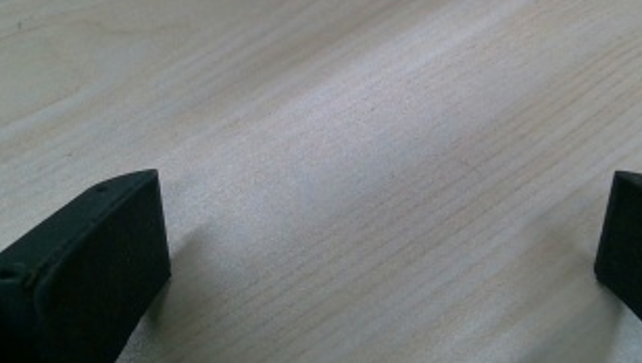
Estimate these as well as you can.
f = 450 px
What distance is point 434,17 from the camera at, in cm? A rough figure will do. about 13 cm
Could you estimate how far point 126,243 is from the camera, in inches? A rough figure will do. about 3 in
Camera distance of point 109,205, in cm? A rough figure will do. about 7 cm
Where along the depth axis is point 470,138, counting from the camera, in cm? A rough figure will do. about 11 cm
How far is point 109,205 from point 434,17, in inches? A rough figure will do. about 4 in
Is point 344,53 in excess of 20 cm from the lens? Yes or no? no
